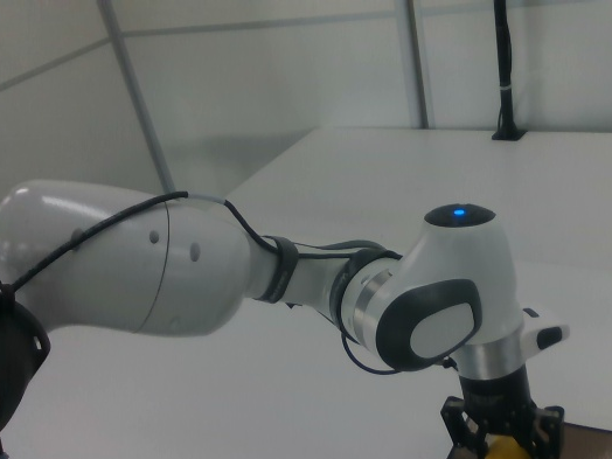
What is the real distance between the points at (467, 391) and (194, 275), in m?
0.368
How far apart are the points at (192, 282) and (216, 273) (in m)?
0.020
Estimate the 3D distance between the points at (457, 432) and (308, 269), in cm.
28.5
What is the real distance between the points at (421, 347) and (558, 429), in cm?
22.9
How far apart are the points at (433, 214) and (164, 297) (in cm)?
28.7
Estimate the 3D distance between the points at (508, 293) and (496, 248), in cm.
5.2
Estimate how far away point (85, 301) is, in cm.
50.4
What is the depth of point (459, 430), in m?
0.844
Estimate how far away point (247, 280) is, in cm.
57.6
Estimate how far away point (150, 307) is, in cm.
52.3
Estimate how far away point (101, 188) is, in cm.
52.1
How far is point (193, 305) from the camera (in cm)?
53.2
